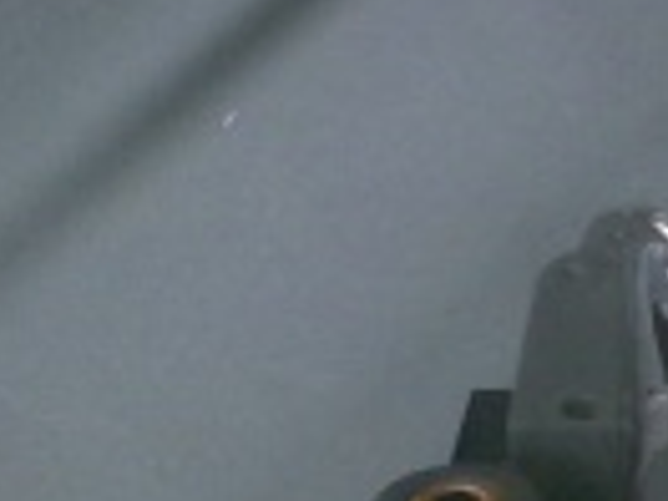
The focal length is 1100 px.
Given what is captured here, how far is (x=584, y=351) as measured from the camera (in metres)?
0.085

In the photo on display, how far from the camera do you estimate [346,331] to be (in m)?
0.143

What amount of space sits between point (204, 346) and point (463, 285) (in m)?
0.033

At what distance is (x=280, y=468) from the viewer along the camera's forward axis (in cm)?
14.3

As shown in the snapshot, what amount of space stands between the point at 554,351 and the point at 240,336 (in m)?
0.066

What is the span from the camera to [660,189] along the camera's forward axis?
0.138 meters

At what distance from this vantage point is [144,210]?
0.148 metres

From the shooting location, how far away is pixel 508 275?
0.461ft

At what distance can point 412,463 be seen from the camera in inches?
5.54

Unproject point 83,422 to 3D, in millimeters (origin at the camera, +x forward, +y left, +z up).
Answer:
(147, 29, -21)

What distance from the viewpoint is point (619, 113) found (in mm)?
140

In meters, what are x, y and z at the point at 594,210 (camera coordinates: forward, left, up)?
(0.139, -0.033, 0.005)

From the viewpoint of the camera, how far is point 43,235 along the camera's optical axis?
149mm

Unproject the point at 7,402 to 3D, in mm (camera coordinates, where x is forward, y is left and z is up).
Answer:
(149, 38, -19)

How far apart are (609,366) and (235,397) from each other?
0.071m

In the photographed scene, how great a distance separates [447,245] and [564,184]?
0.055ft

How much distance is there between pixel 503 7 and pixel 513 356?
45mm

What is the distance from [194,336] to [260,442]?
0.016m
